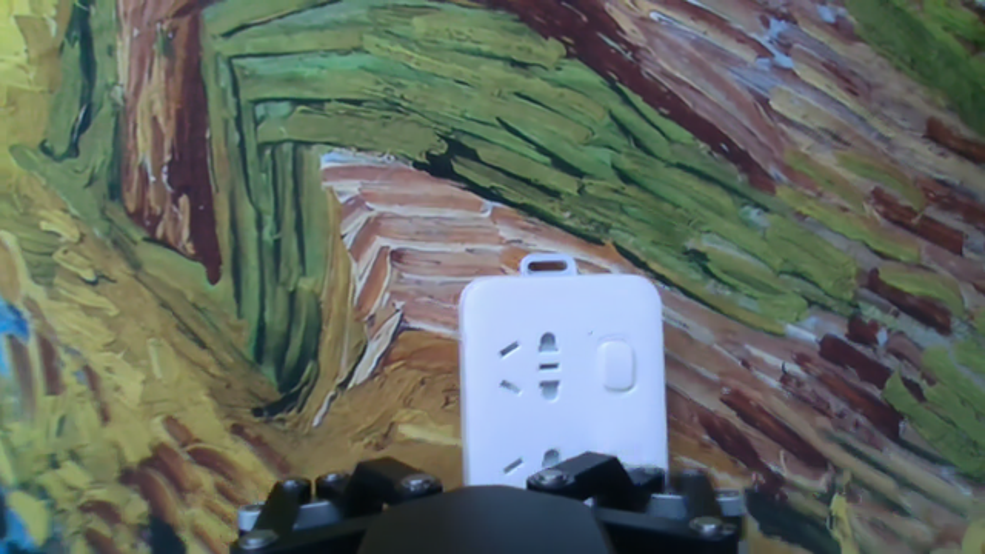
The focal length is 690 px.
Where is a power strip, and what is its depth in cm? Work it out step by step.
Location: (562, 328)
Edge pixels: (460, 373), (661, 366)
Apparent size = √((661 − 460)² + (373 − 366)²) = 201 px
True size ≈ 7.2 cm
Depth = focal length × true size / apparent size = 690 × 7.2 / 201 = 24.7 cm
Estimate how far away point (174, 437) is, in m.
0.253
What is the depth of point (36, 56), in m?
0.245
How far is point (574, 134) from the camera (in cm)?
27.2
